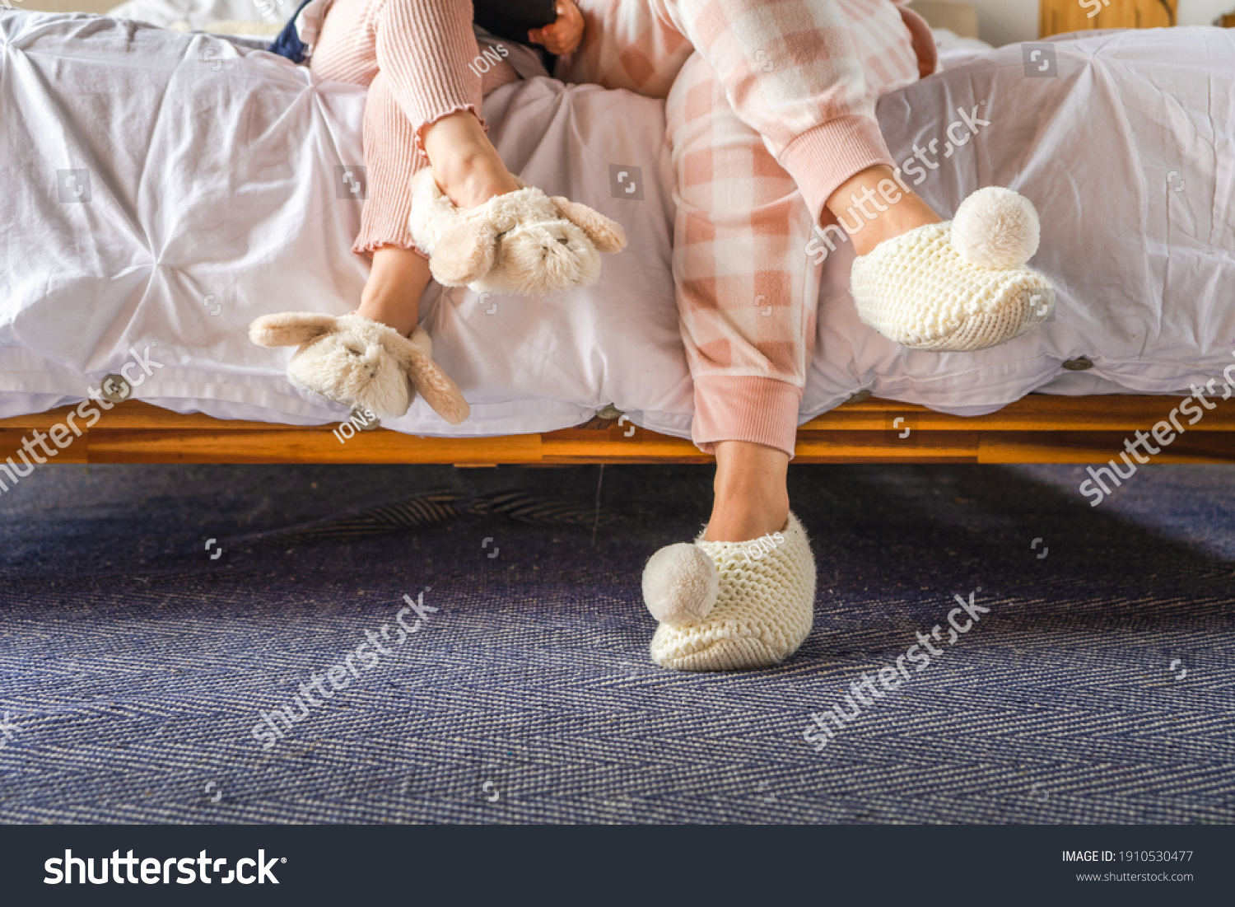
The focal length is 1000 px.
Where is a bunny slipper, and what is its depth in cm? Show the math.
Position in the image: (362, 363)
Endpoints: (253, 324), (466, 400)
Size in the image = sqrt((466 - 253)^2 + (400 - 324)^2) = 226 px
True size ≈ 17.9 cm
Distance = focal length * true size / size in the image = 1000 * 17.9 / 226 = 79.2 cm
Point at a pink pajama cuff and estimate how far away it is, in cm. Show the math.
Position in the image: (837, 155)
Endpoints: (794, 180), (878, 128)
Size in the image = sqrt((878 - 794)^2 + (180 - 128)^2) = 99 px
True size ≈ 7.8 cm
Distance = focal length * true size / size in the image = 1000 * 7.8 / 99 = 78.8 cm
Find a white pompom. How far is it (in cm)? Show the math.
Position in the image: (995, 229)
Endpoints: (953, 225), (1040, 232)
Size in the image = sqrt((1040 - 953)^2 + (232 - 225)^2) = 87 px
True size ≈ 6.3 cm
Distance = focal length * true size / size in the image = 1000 * 6.3 / 87 = 72.4 cm
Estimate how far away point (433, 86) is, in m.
0.821
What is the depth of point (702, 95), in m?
0.896
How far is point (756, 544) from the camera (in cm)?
82.5
